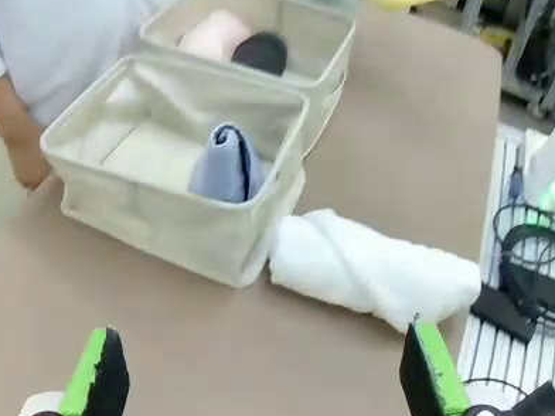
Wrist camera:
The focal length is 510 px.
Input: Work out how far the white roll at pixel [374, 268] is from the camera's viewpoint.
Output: 55.2 centimetres.
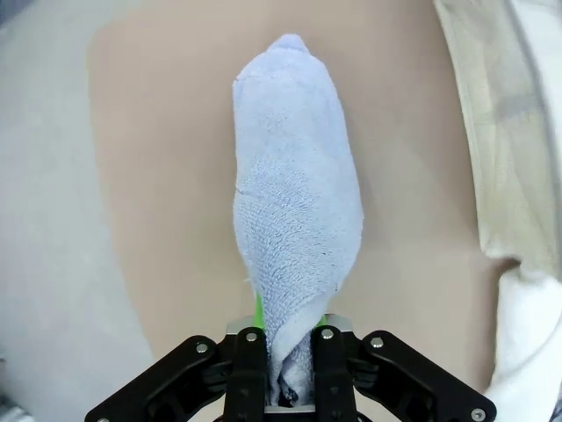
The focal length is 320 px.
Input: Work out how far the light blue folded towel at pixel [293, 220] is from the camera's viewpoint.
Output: 13.9 centimetres.
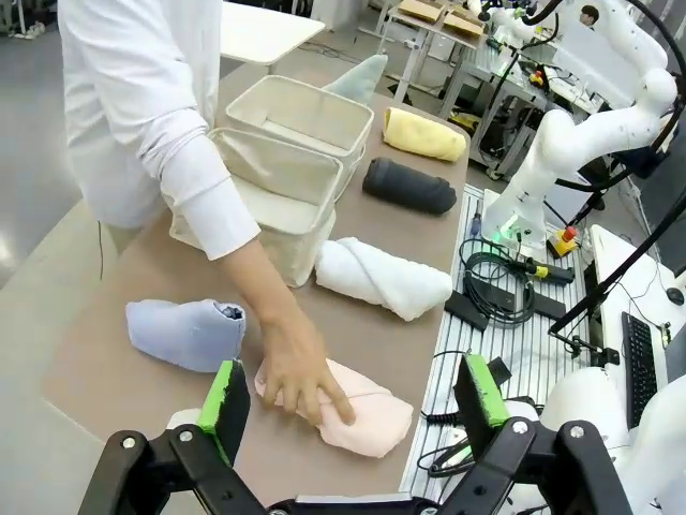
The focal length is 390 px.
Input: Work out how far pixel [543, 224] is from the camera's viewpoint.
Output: 108.4 centimetres.
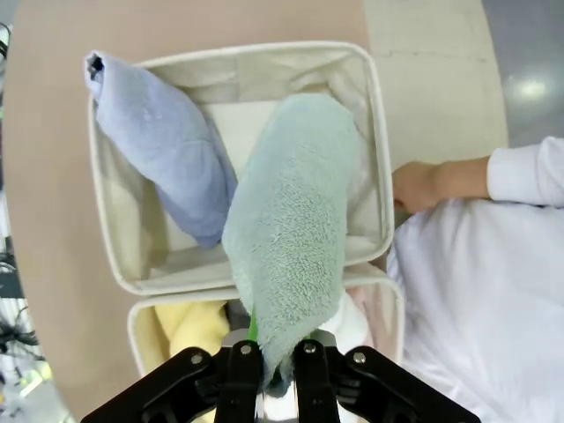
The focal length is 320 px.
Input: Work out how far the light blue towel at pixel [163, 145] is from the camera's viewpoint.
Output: 26.5 centimetres.
